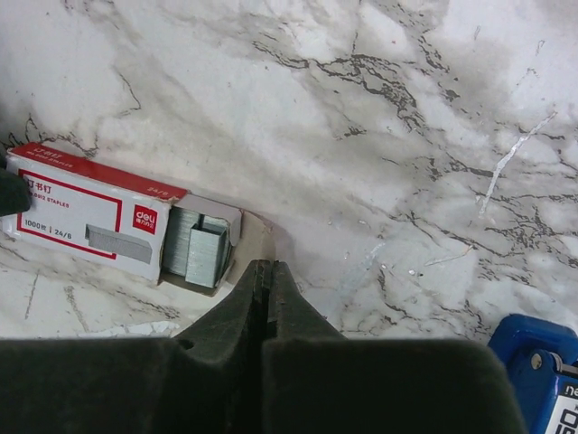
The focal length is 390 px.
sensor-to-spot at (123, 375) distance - 3.2 centimeters.
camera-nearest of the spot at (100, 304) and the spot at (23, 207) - The spot at (23, 207).
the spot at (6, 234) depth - 17.8 centimeters.
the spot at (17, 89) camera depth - 15.4 centimeters.
